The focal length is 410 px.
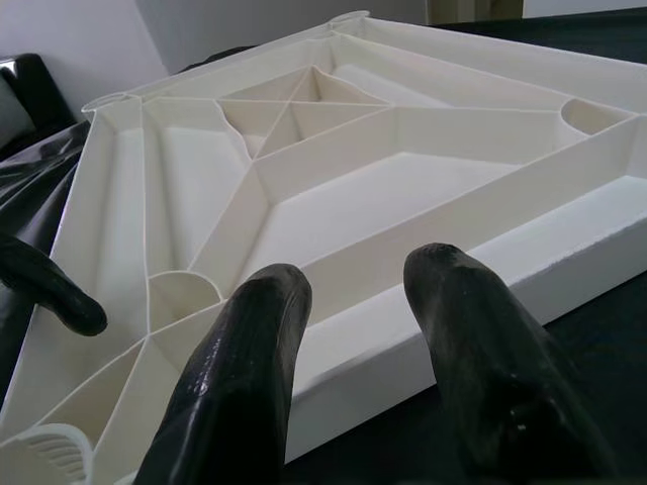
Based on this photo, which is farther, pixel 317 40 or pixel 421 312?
pixel 317 40

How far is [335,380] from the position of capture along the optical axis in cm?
11.6

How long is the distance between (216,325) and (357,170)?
0.165 meters

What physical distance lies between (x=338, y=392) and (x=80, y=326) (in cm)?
10.0

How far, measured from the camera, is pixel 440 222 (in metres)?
0.147

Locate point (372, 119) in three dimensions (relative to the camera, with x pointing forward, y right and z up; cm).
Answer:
(21.3, 2.5, 6.1)

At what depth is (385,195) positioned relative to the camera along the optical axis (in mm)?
199

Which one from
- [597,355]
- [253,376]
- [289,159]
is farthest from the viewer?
[289,159]

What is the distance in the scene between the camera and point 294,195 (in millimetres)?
217

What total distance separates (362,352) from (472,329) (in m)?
0.058

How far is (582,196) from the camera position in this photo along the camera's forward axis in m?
0.153

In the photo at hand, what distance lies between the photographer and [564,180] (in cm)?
14.9

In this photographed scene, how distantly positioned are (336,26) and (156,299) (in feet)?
1.075

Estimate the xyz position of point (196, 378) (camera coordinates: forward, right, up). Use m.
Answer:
(0.061, -0.019, -0.021)

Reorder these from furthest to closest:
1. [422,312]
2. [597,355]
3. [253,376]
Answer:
[597,355]
[422,312]
[253,376]

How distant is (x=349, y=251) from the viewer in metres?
0.133

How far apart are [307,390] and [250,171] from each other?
0.118 meters

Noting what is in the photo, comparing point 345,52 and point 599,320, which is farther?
point 345,52

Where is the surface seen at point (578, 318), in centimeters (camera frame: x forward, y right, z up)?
(14.1, 8.8, -2.8)

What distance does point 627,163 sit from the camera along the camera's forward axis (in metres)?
0.156

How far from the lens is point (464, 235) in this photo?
148 mm
